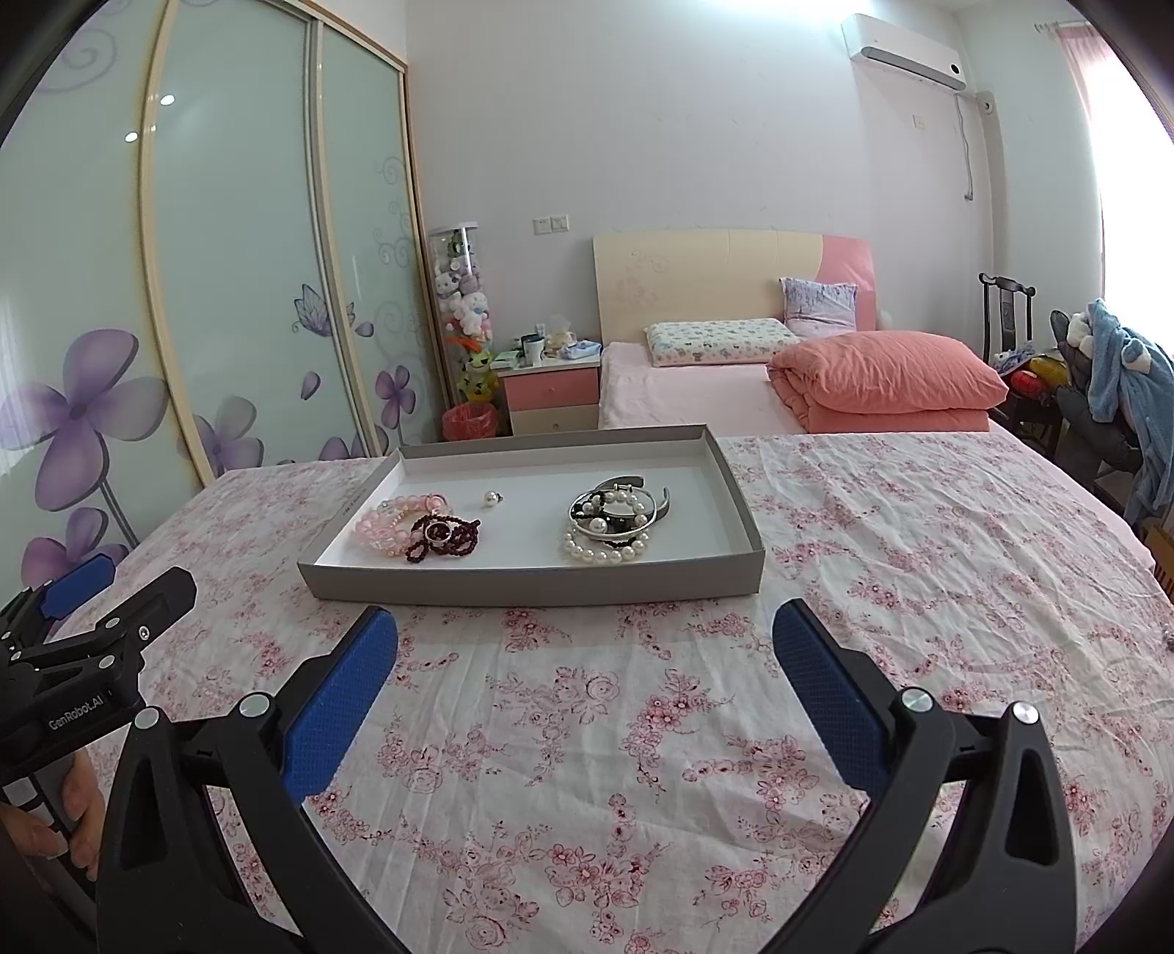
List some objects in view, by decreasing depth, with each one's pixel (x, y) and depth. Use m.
pink nightstand: [559, 395]; 2.018 m
red trash bin: [467, 421]; 1.975 m
patterned pillow: [812, 309]; 1.869 m
patterned pillow: [751, 340]; 1.715 m
pink folded quilt: [891, 381]; 0.981 m
pink bead bracelet: [385, 528]; 0.367 m
grey shallow tray: [709, 544]; 0.315 m

